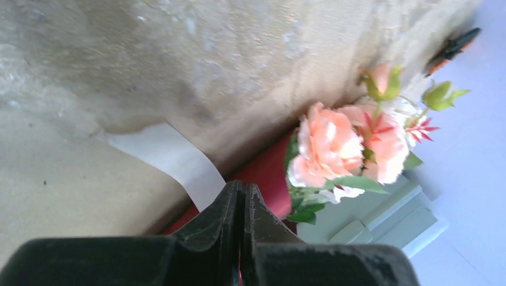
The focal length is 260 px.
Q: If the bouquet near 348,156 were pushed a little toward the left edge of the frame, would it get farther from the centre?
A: no
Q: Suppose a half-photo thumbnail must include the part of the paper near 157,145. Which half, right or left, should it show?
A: left
